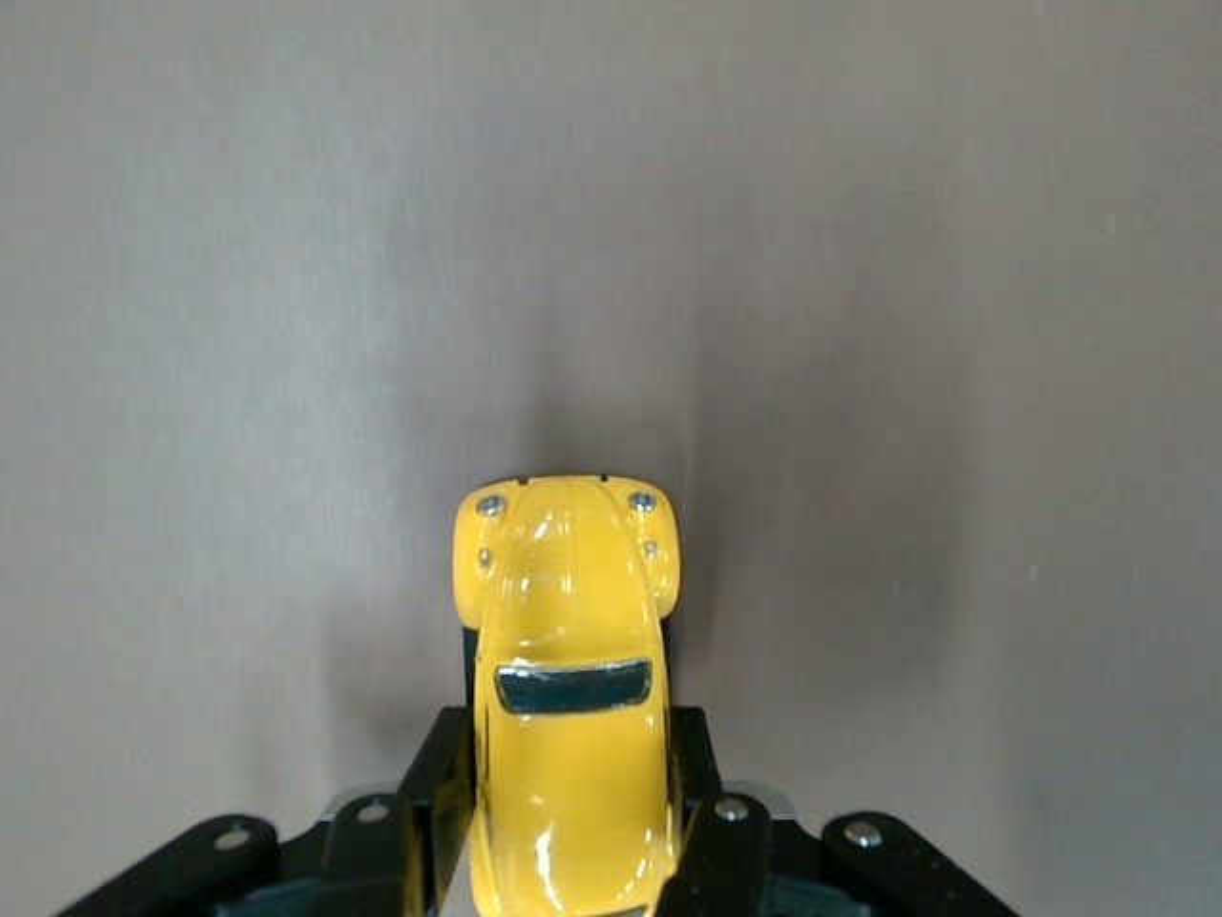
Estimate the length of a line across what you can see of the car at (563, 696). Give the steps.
Physical size: about 3.7 cm
Endpoints: (470, 696), (667, 696)
Size in the image = 667 - 470 = 197 px
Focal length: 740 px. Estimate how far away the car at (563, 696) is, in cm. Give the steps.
Distance from the camera = focal length * physical size / size in the image = 740 * 3.7 / 197 = 13.9 cm
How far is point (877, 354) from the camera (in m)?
0.170
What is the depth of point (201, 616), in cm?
15.8
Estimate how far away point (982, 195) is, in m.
0.169
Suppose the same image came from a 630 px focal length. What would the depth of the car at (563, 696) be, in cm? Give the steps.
Distance from the camera = focal length * physical size / size in the image = 630 * 3.7 / 197 = 11.8 cm
